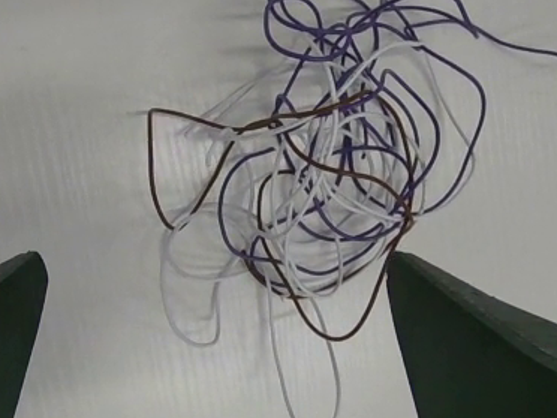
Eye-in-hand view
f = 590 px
Prompt: Pixel column 499, row 164 is less than 22 centimeters from camera, true?
a) Yes
b) No
Response: b

Prompt: Is pixel column 439, row 226 nearer than 60 centimeters to the camera or not?
a) Yes
b) No
Response: a

Prompt: I'm checking: pixel column 406, row 2 further than 10 centimeters from the camera?
a) Yes
b) No
Response: a

Prompt: What's the distance to pixel column 402, row 23 from the camera position?
a) 29.1 centimeters
b) 49.3 centimeters
c) 17.2 centimeters
Response: a

Prompt: Distance between pixel column 544, row 397 and pixel column 530, row 204 please
a) 49.5 centimeters
b) 25.9 centimeters
Response: b

Prompt: Pixel column 544, row 397 further away than pixel column 264, row 207?
a) Yes
b) No
Response: b

